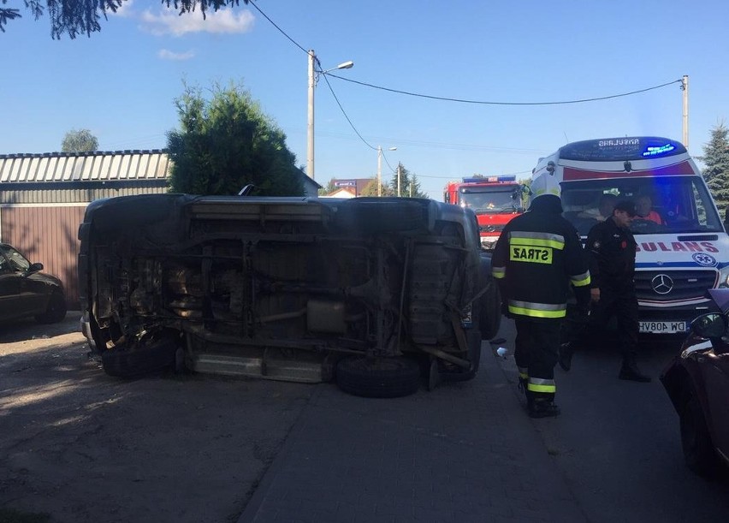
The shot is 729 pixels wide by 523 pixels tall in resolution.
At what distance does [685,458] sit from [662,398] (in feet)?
5.85

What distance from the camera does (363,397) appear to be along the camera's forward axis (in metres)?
5.50

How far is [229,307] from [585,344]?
16.8ft

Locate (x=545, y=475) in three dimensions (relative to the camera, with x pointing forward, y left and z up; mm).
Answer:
(4105, -1197, -1415)

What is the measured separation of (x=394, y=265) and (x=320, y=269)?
69 centimetres

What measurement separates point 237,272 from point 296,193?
5710mm

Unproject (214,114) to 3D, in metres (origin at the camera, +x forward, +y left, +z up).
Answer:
(10.47, 2.53, 2.48)

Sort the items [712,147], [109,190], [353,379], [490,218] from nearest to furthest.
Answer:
1. [353,379]
2. [109,190]
3. [490,218]
4. [712,147]

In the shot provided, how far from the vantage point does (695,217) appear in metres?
8.29

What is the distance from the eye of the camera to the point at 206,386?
5.84 m

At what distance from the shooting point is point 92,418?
4910 mm

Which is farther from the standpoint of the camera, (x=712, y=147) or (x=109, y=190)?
(x=712, y=147)

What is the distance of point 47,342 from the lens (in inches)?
346

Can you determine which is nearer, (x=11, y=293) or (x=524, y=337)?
(x=524, y=337)

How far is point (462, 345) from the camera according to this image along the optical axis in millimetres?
5473

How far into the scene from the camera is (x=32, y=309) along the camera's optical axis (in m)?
10.2

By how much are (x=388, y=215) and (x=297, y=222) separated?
861 millimetres

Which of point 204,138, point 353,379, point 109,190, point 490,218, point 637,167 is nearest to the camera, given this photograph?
point 353,379

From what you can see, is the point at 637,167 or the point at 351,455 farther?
the point at 637,167

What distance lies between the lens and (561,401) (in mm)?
5980

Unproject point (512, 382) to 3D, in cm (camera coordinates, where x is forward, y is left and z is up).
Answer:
(655, -156, -127)

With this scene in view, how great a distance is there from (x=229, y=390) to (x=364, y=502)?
8.15ft

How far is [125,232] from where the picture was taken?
5.75 metres
